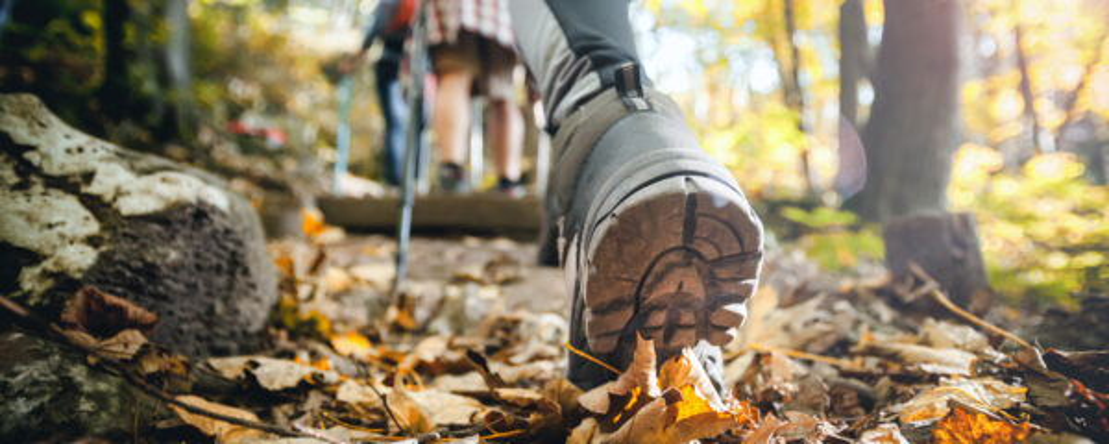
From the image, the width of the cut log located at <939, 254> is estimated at 0.8 feet.
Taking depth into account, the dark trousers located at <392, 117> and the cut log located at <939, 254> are 8.1 feet apart.
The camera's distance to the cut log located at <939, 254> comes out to 5.5 feet.
